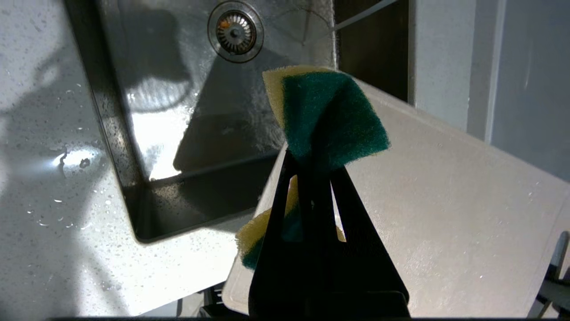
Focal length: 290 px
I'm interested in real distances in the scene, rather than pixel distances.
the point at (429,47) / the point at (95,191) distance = 23 inches
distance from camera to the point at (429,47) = 20 inches
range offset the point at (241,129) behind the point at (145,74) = 4 inches
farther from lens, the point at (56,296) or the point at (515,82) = The point at (515,82)
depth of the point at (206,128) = 23 inches
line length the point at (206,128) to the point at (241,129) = 3 inches
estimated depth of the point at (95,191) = 13 inches
